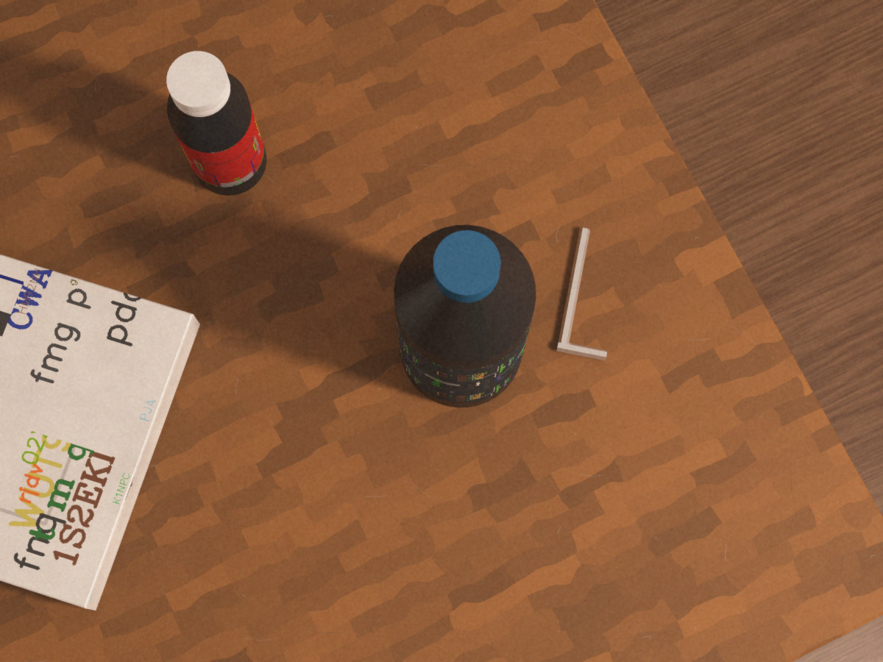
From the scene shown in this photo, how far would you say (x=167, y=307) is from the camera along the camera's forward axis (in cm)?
79.0

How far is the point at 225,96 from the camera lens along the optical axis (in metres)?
0.73

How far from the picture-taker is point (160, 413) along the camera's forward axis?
2.577 feet

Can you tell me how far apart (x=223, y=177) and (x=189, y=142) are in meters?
0.05

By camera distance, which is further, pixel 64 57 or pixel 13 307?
pixel 64 57

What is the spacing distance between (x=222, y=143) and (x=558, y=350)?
215 mm

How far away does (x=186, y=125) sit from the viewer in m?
0.74

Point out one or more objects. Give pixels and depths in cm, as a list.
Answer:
- bottle (463,314): 66.5 cm

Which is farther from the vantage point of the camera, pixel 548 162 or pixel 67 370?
pixel 548 162

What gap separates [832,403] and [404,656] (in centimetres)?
111.3

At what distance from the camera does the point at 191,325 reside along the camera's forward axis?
0.79m

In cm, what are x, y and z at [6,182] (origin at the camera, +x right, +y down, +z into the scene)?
(-25.0, -8.5, 83.3)

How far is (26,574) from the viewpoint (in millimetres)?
756

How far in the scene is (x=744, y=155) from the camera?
6.031ft

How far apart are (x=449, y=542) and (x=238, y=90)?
265 mm

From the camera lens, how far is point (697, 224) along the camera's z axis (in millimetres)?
827

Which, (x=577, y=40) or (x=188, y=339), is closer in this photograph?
(x=188, y=339)

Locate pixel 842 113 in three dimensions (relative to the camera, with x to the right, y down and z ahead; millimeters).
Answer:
(511, -277, 1852)
